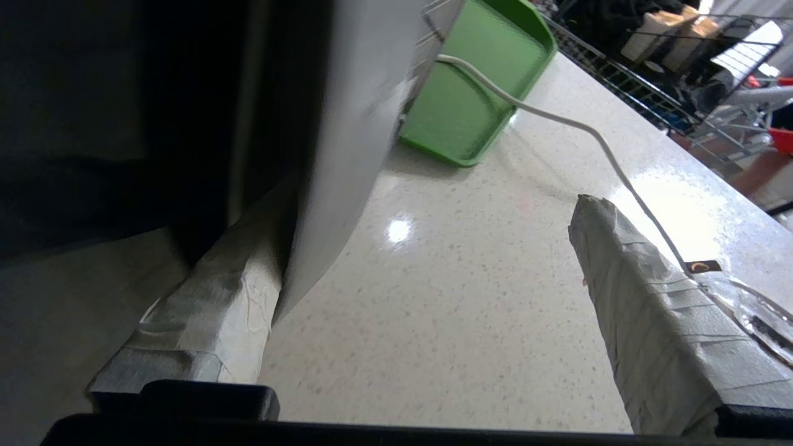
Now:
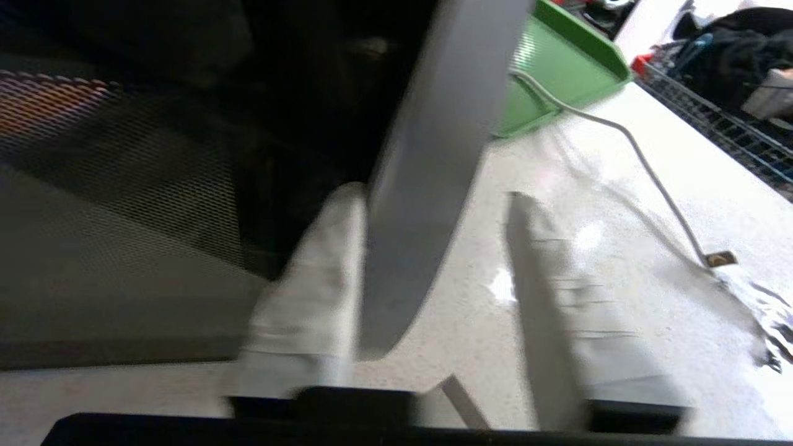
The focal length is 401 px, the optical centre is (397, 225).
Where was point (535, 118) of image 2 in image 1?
[494, 127]
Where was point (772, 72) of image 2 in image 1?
[646, 16]
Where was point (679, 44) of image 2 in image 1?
out of view
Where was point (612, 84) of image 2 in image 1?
[543, 57]
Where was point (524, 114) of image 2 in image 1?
[478, 123]
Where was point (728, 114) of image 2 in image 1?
[612, 60]
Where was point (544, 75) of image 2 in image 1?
[477, 55]
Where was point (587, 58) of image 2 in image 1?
[507, 23]
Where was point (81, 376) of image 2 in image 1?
out of view
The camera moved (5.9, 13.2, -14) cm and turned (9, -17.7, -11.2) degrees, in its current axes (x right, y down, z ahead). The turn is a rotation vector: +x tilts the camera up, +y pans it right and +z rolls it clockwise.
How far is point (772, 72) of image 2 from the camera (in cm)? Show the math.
Same point in image 1: (646, 16)
Lens distortion: small
With the camera's turn undone = (646, 16) rotated by (-9, 17.7, 11.2) degrees = (882, 116)
Parallax in x = 882 - 772 = 110 px
Pixels from centre = 882 - 397 = 485 px
Depth = (focal length * move right - pixels from centre * move ahead) / parallax = (401 * 5.9 - 485 * (-14)) / 110 = (2365.9 - (-6790)) / 110 = 9155.9 / 110 = 83.2 cm
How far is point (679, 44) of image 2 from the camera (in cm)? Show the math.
Same point in image 1: out of view, so can't triangulate
Depth by eye ~ 99.9 cm
